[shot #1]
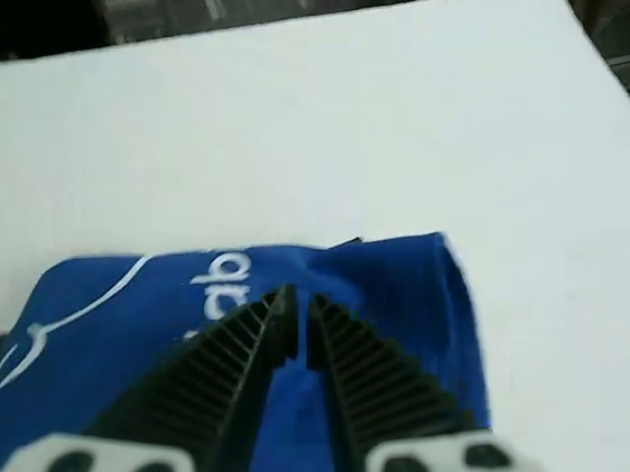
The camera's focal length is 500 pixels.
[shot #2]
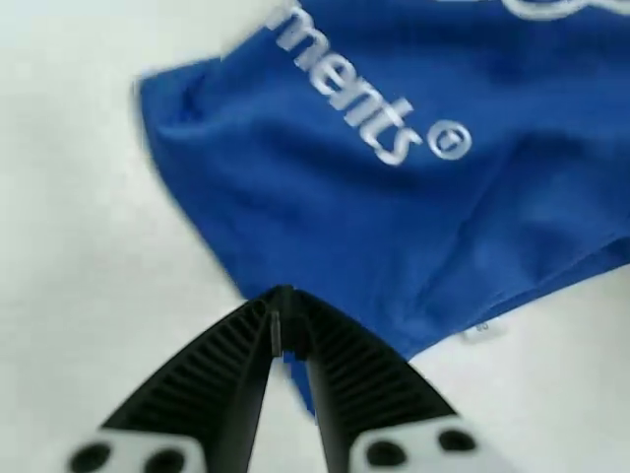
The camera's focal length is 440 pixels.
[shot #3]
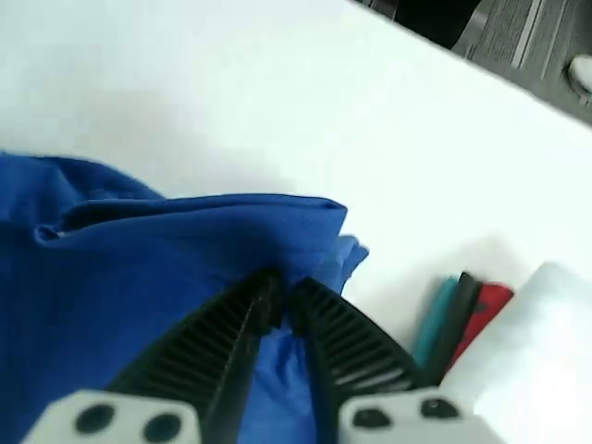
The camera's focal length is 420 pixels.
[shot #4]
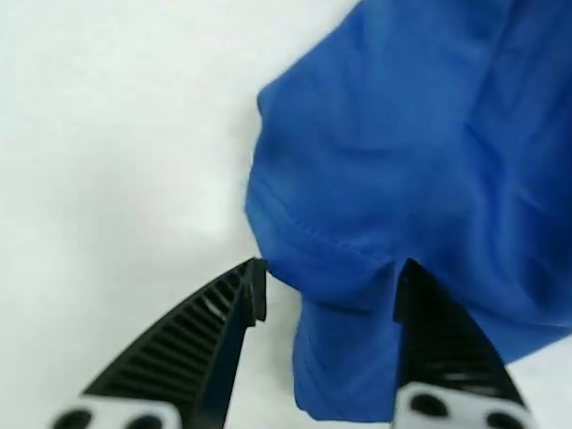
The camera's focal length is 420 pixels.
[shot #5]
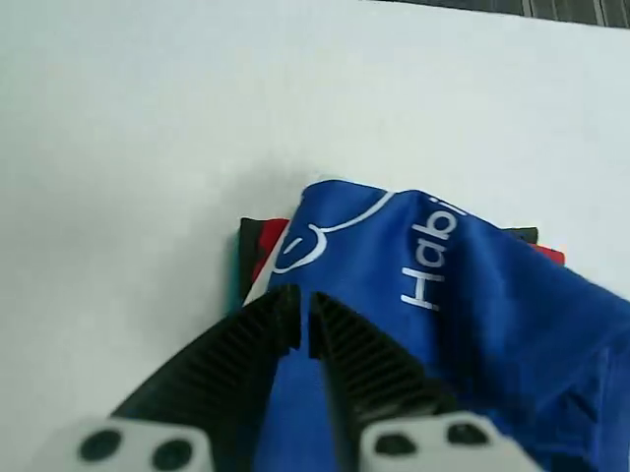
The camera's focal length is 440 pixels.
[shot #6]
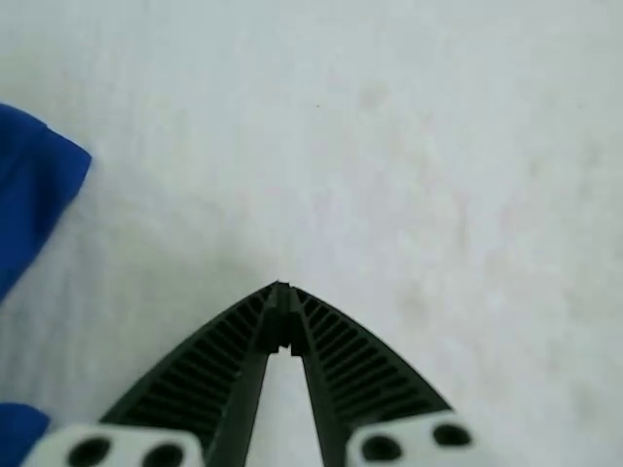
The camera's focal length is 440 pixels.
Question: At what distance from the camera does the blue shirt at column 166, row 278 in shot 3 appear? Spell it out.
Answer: nine inches

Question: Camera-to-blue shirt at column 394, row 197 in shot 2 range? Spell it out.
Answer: seven inches

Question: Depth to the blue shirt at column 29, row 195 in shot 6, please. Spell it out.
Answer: five inches

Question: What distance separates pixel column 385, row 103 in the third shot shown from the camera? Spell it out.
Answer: twelve inches

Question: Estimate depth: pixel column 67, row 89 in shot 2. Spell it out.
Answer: seven inches

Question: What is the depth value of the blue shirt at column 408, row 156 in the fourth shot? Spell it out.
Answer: six inches

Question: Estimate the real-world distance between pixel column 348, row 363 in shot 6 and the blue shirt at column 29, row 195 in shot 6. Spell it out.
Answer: four inches

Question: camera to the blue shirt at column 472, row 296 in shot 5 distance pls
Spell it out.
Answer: nine inches

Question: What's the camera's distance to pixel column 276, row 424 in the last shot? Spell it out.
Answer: six inches

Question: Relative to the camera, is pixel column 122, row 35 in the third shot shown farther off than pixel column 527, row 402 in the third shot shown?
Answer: yep

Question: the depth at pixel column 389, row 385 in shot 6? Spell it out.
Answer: four inches

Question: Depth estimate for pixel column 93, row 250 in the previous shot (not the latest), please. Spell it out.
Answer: ten inches

